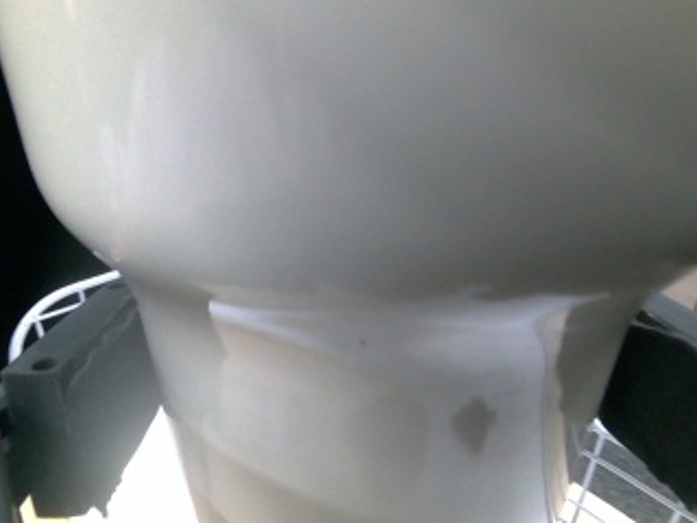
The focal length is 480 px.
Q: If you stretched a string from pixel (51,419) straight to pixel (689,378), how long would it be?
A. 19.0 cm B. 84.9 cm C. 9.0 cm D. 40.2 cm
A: C
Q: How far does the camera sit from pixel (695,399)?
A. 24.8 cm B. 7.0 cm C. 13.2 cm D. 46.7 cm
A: B
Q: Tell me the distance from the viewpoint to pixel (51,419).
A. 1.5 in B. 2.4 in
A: B
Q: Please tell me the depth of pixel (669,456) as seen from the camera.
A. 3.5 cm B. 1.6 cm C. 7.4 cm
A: C
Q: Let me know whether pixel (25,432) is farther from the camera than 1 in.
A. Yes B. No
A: A
